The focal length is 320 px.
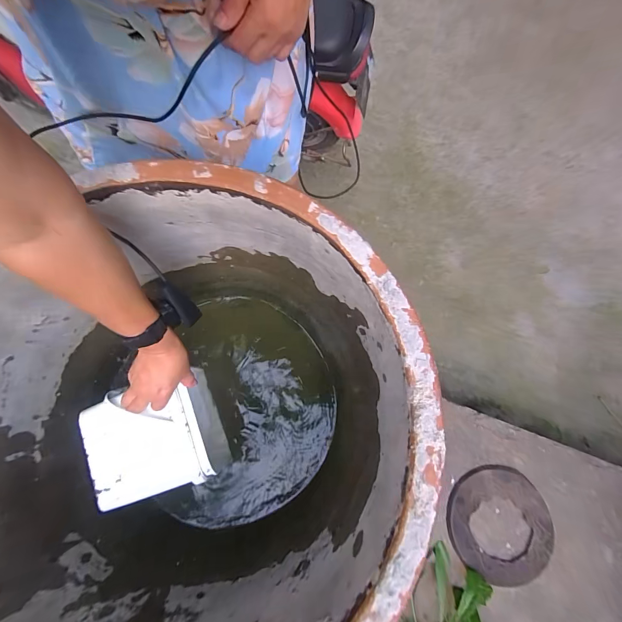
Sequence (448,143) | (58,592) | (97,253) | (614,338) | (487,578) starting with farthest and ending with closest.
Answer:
(448,143)
(614,338)
(487,578)
(58,592)
(97,253)

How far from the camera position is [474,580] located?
0.669 m

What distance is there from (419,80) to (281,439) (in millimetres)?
1533

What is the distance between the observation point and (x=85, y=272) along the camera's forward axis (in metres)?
0.320

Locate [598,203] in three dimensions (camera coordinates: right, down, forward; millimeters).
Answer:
(1080, -403, 1220)

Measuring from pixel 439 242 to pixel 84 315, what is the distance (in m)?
1.079

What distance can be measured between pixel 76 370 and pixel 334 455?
52.5cm

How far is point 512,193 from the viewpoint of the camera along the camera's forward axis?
1.215m

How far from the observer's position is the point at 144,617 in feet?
1.522

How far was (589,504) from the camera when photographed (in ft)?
2.412

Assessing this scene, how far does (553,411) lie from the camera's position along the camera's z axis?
3.354 feet

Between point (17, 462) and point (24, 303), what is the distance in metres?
0.255

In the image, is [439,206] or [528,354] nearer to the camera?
[528,354]

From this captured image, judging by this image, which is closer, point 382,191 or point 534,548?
point 534,548

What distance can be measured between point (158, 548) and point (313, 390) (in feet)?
1.354

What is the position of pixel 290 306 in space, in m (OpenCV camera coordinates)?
(-0.045, -0.011, 0.708)

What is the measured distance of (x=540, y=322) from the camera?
3.622ft

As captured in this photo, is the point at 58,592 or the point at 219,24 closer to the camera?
the point at 219,24

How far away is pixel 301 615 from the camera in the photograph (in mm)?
385

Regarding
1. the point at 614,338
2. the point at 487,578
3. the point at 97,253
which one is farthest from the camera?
the point at 614,338

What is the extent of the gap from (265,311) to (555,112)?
1.474 meters

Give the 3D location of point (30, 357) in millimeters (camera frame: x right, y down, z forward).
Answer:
(-465, 76, 537)

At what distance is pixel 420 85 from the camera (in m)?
1.378
